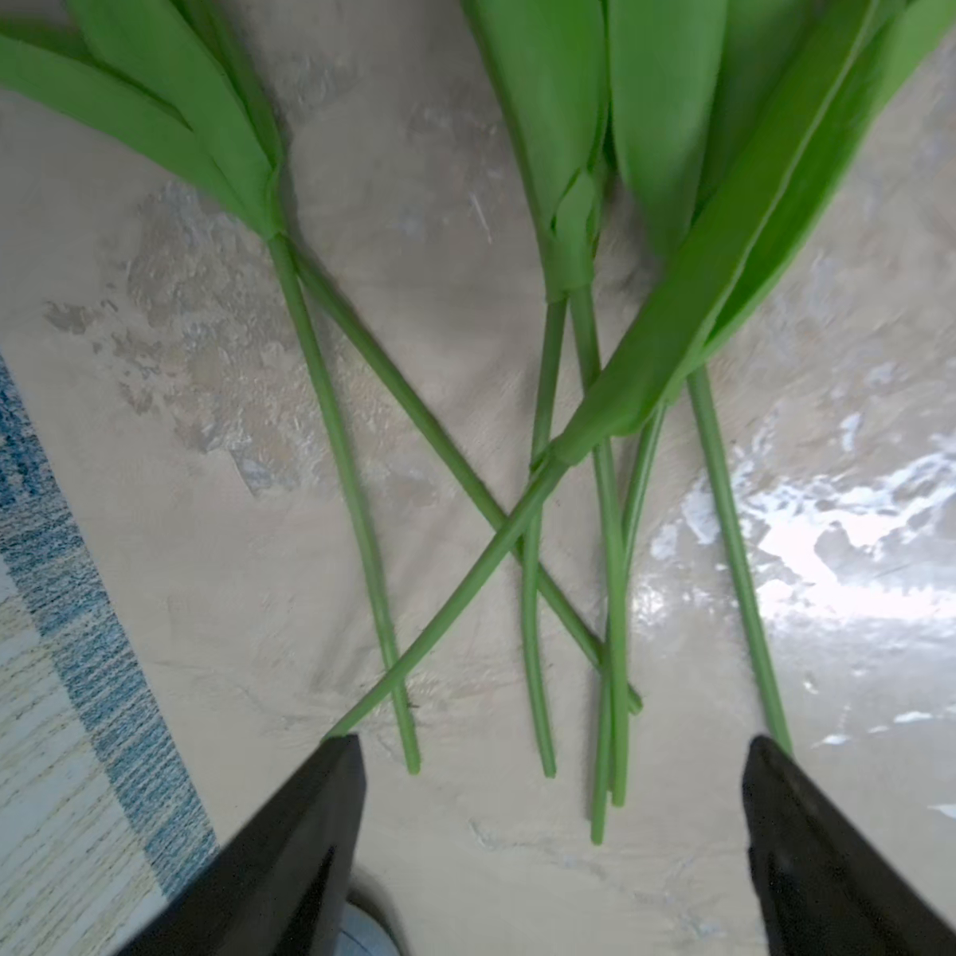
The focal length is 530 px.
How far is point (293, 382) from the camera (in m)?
0.17
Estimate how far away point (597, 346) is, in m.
0.14
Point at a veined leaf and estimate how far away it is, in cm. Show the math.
Location: (664, 34)
Endpoints: (613, 129), (709, 129)
Size in pixels = 709 - 613 = 96 px
True size ≈ 1.8 cm
Depth = focal length · true size / size in pixels = 530 · 1.8 / 96 = 9.9 cm
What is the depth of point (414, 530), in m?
0.17
